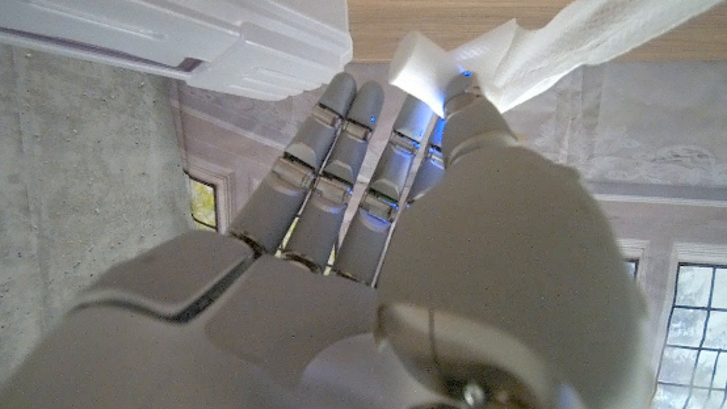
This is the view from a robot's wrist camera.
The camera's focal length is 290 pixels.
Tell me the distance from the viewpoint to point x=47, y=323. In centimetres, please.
43 centimetres
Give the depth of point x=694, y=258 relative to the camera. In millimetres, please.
474 millimetres
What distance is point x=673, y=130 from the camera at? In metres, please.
0.47 metres
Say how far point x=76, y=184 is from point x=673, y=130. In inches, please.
38 inches
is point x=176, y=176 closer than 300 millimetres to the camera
Nope
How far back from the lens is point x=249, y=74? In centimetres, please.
23 centimetres
